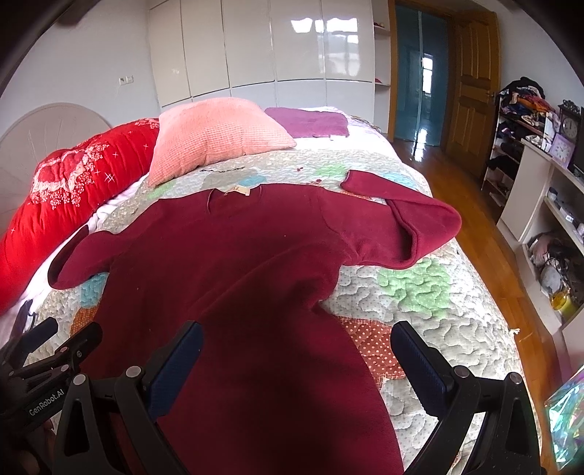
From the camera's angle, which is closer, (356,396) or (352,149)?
(356,396)

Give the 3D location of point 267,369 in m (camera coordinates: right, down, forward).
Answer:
(-0.020, 0.090, 0.165)

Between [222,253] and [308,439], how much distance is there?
0.232 m

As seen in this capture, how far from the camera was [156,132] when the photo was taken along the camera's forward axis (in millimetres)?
596

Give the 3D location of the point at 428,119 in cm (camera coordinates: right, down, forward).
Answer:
(181.2, -182.9, 221.1)

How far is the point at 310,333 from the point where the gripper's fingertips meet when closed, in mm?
63

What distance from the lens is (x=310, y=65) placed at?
54.88 inches

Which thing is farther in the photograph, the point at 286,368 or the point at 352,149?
the point at 352,149

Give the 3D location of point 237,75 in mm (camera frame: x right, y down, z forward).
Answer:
(-495, -1616, 1493)

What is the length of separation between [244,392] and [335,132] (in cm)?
75.3

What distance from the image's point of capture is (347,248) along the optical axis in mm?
248

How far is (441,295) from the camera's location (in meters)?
0.219

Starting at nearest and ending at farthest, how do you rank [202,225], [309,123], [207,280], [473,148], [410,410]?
[410,410]
[207,280]
[202,225]
[309,123]
[473,148]

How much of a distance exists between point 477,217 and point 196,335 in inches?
71.79

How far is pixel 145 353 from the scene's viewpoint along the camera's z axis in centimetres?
18.0

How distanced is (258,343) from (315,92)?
205.4 cm

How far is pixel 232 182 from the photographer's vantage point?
1.470 feet

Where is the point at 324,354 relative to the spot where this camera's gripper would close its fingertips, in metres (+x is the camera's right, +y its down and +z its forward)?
(0.024, 0.042, 0.041)

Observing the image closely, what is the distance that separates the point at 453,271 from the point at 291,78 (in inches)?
78.36

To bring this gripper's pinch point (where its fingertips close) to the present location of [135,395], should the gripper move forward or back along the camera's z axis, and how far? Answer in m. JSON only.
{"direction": "back", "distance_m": 0.081}

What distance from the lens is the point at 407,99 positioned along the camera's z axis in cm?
205.9

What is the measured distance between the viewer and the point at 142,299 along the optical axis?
0.229 m

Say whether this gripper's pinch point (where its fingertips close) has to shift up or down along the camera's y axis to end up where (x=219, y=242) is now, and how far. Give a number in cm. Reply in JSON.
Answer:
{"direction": "up", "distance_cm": 5.6}

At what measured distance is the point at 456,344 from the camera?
0.176m

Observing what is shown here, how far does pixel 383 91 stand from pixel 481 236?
1840 millimetres

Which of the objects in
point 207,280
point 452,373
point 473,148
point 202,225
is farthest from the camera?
point 473,148
